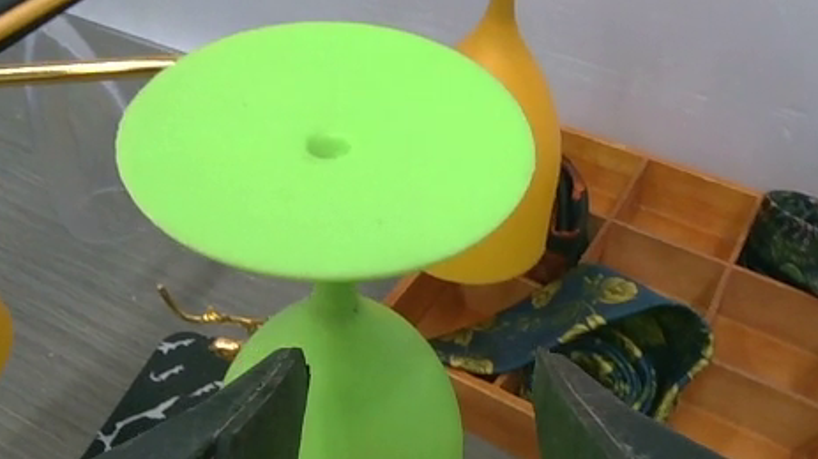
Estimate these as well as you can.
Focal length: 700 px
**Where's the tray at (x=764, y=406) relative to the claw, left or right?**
right

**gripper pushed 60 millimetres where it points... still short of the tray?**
Yes

